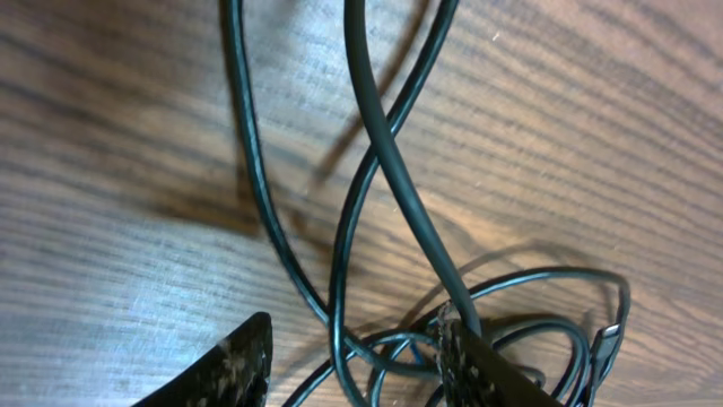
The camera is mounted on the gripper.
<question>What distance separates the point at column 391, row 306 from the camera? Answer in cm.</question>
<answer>Maybe 14.7 cm.</answer>
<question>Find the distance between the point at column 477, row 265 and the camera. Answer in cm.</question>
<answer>Approximately 15.6 cm.</answer>
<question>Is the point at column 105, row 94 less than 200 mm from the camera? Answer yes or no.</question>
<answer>yes</answer>
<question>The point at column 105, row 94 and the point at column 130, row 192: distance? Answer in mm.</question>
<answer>Approximately 25 mm.</answer>
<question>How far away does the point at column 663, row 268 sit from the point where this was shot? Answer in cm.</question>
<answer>22.0 cm.</answer>
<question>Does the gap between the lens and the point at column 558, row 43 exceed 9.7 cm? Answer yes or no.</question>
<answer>yes</answer>
